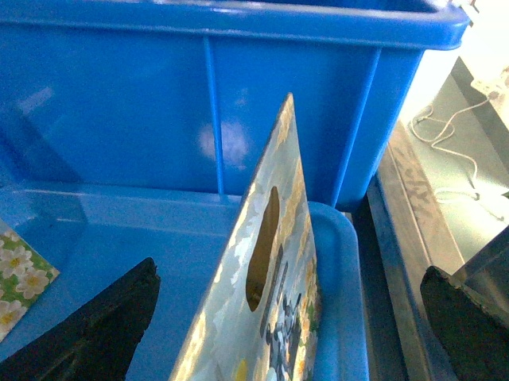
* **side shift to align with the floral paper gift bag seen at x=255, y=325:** left 1 centimetre
